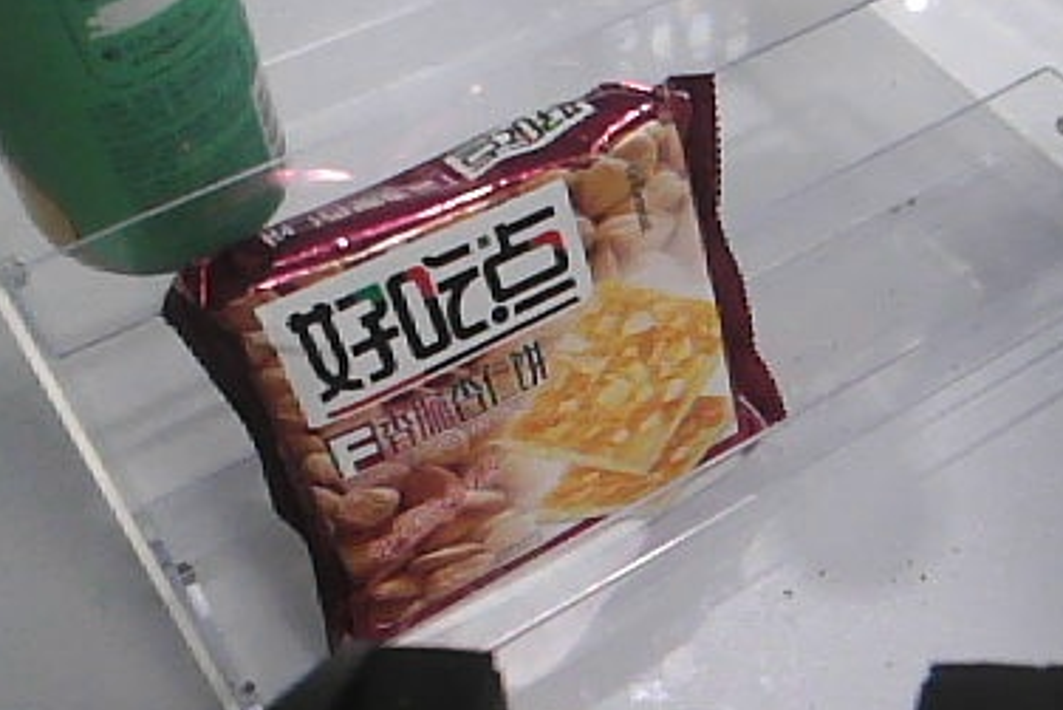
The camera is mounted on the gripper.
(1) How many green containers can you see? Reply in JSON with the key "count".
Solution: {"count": 1}
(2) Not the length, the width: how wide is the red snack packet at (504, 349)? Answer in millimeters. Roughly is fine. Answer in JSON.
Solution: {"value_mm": 137}
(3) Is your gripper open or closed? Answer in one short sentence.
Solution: The gripper looks open, with its two black fingertips wide apart at the bottom of the view.
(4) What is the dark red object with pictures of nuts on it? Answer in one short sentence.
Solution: It is a packet of almond crackers.
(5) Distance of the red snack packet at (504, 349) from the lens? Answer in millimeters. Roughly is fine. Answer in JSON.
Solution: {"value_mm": 353}
